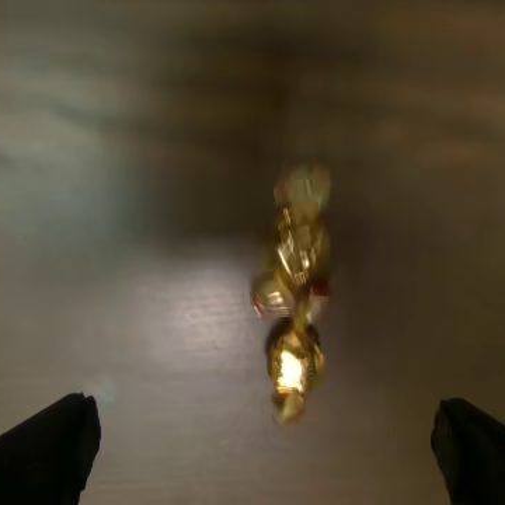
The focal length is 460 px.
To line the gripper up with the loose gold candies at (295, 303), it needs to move 8 mm to the right.
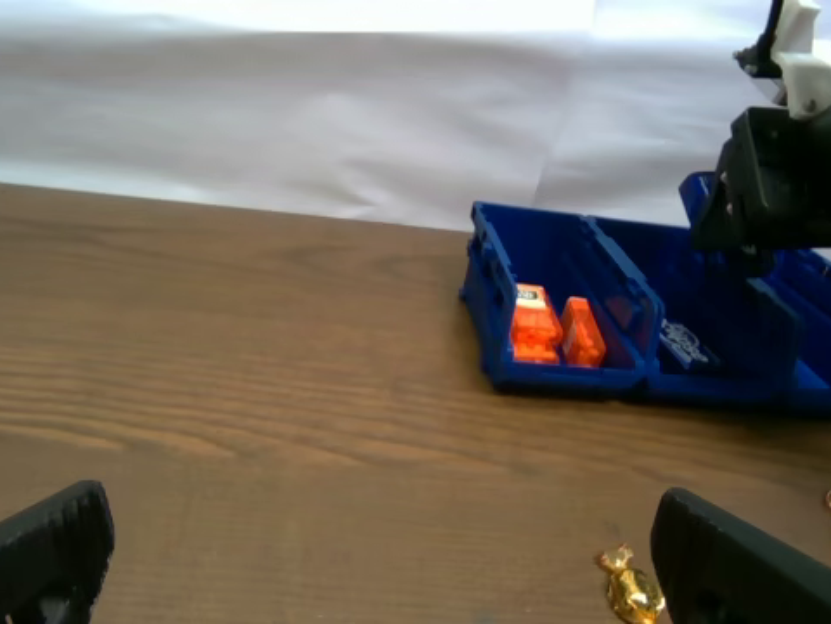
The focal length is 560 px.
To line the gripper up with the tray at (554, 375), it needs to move 109 mm to the right.
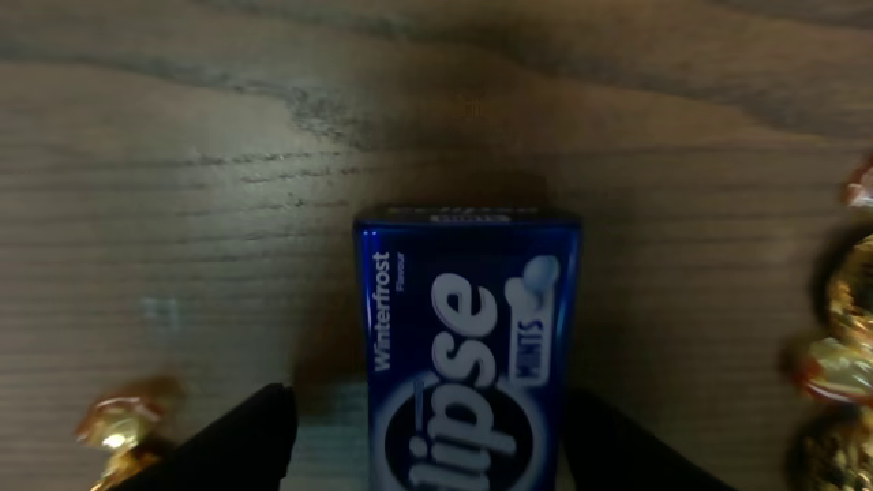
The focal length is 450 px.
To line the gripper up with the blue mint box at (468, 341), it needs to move 6 mm to the right.
